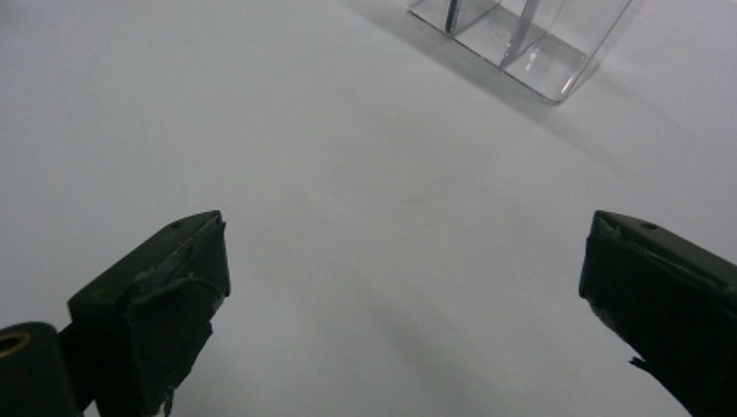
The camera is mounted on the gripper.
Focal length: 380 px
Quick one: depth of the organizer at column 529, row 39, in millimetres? 230 millimetres
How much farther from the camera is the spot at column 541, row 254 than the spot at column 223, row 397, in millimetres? 34 millimetres
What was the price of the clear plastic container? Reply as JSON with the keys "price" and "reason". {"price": null, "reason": "The photo doesn't show what it cost."}
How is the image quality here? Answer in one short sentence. The image is a bit soft and grainy, with dull, greyish lighting.
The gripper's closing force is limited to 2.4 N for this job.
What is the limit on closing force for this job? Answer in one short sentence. The closing force is limited to 2.4 N.
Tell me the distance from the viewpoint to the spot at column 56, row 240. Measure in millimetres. 176 millimetres
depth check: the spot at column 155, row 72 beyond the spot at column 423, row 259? yes
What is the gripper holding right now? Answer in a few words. Nothing; it's empty.
